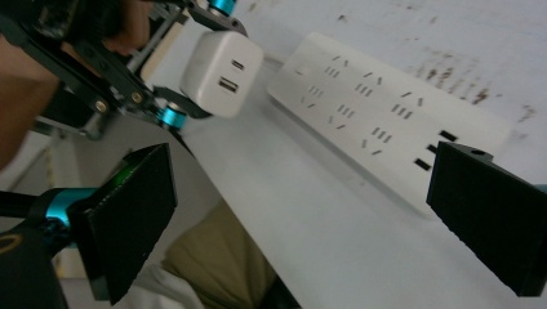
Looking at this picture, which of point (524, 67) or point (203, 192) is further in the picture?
point (203, 192)

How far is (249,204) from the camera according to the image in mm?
319

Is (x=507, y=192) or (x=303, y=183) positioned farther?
(x=303, y=183)

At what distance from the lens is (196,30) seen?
0.499 meters

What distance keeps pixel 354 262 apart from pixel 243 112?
0.738 feet

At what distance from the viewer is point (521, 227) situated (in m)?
0.067

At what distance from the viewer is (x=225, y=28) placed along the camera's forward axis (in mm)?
167

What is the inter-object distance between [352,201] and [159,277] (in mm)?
377

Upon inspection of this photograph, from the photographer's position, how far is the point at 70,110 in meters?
1.437

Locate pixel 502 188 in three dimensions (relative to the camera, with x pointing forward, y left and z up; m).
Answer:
(0.072, -0.060, -0.009)

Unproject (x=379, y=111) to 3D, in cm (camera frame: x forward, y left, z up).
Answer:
(24.2, -9.2, 3.7)

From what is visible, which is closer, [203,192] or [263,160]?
[263,160]

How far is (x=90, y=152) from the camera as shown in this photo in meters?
1.577

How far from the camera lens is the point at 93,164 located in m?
1.523

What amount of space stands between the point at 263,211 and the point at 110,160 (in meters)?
1.408

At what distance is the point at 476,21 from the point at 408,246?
21.0cm

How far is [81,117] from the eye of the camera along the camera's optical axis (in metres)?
1.492

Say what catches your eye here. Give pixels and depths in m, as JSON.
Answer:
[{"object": "charger", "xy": [222, 71], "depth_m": 0.157}, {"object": "strip", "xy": [388, 116], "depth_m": 0.237}]
